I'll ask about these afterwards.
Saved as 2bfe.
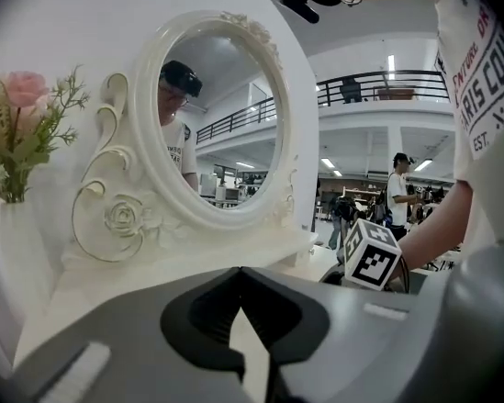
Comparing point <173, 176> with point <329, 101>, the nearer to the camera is point <173, 176>.
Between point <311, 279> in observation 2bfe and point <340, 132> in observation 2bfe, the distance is 325.4 cm.
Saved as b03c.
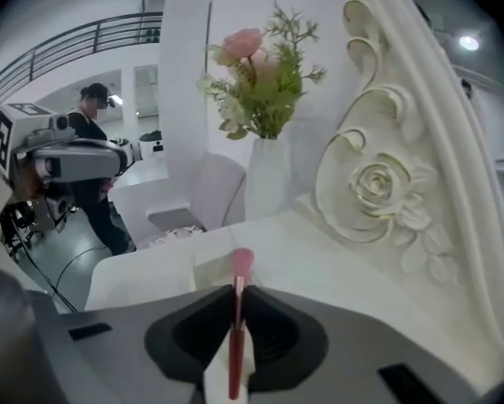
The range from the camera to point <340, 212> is 17.2 cm.
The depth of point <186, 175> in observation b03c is 77.0 cm.
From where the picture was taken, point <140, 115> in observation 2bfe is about 15.6 cm away.
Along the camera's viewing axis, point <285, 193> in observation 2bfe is 53.6 cm out.
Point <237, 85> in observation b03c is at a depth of 15.3 cm.
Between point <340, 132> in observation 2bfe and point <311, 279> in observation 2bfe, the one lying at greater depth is point <340, 132> in observation 2bfe.
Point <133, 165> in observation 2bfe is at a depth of 16.9 cm.
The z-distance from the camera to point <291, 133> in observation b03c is 27.1 cm.
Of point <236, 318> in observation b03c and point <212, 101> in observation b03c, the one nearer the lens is point <236, 318> in observation b03c.
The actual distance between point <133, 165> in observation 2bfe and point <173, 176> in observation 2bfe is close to 6.8 cm.
